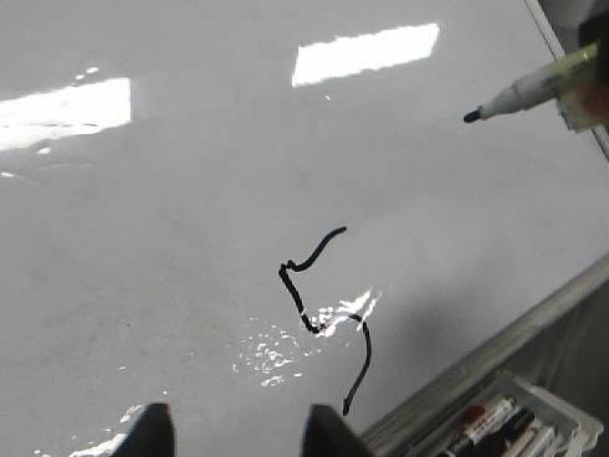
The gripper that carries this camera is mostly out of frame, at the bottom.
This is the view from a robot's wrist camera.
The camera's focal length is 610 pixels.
Question: What's the fingertip-to-target distance if the target is the glossy white whiteboard at (x=44, y=286)? Roughly is fine.
Answer: 18 centimeters

